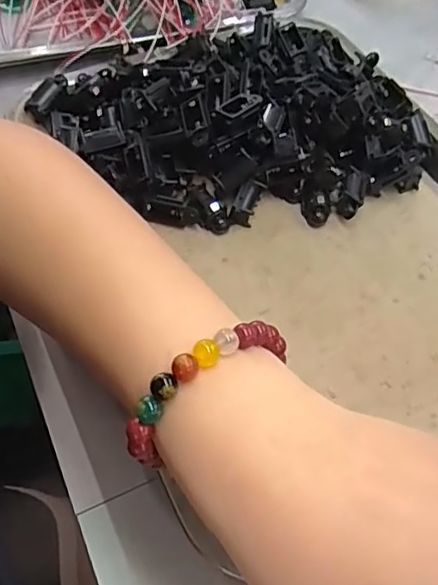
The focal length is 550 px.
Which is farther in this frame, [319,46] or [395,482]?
[319,46]

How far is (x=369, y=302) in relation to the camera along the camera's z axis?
315mm

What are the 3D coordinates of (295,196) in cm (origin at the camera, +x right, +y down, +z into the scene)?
(4.9, -6.1, 35.4)

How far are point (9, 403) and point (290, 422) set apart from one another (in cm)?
63.4

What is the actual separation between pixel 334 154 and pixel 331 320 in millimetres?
124

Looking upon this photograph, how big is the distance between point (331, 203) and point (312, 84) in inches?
3.06

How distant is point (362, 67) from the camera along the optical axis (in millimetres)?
386

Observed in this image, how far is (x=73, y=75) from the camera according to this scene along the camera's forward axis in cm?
39.2

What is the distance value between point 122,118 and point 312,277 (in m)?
0.155

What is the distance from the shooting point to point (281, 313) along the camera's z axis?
0.310m

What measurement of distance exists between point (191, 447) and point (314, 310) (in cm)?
17.3

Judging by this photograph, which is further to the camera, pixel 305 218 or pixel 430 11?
pixel 430 11

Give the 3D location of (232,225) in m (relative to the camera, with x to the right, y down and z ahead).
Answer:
(0.008, -0.041, 0.341)

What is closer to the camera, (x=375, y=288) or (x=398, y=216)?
(x=375, y=288)

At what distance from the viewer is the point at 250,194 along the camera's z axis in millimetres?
342

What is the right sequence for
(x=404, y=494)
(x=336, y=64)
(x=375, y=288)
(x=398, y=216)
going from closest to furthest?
(x=404, y=494), (x=375, y=288), (x=398, y=216), (x=336, y=64)

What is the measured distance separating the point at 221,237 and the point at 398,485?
0.225 metres

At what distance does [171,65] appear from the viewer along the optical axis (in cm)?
36.4

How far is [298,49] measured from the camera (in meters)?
0.404

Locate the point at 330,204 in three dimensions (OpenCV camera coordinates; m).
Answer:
(0.070, -0.055, 0.347)

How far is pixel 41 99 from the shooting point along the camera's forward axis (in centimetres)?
37.1

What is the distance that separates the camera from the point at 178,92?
354 mm

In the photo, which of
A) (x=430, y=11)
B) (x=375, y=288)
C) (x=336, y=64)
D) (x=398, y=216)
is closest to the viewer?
(x=375, y=288)
